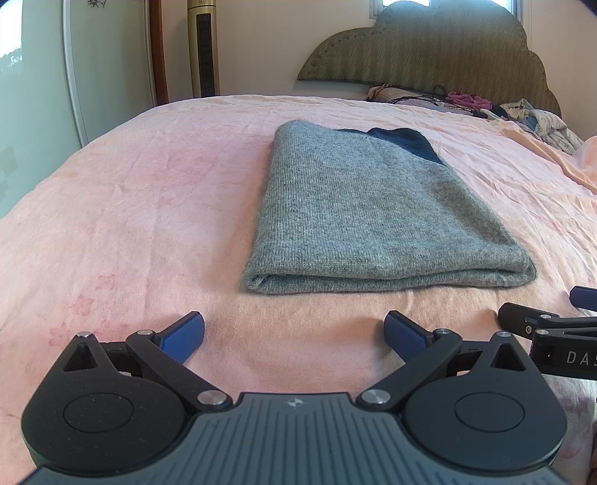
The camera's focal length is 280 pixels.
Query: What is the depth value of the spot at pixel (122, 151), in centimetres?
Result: It's roughly 38.2 cm from the lens.
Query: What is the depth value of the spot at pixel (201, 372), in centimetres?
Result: It's roughly 12.0 cm from the lens.
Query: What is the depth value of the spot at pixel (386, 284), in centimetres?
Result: It's roughly 14.8 cm from the lens.
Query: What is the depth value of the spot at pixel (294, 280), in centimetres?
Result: It's roughly 15.1 cm from the lens.
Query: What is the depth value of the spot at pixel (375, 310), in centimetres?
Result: It's roughly 14.2 cm from the lens.
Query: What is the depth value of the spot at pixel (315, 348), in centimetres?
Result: It's roughly 12.9 cm from the lens.
